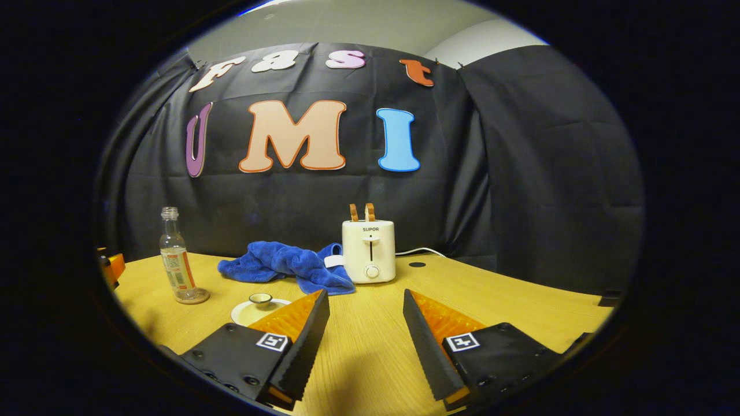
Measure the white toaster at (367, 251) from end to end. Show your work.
Real size ≈ 12.8 cm
Opposite edges: (343, 252), (394, 251)
Apparent size = √((394 − 343)² + (252 − 251)²) = 51 px
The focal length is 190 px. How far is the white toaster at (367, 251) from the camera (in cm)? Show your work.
Depth = focal length × real size ÷ apparent size = 190 × 12.8 ÷ 51 = 47.7 cm
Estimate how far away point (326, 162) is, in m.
0.626
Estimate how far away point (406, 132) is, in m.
0.688
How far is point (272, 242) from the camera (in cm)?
45.3
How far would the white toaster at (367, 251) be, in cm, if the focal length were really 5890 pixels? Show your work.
Depth = focal length × real size ÷ apparent size = 5890 × 12.8 ÷ 51 = 1478.3 cm
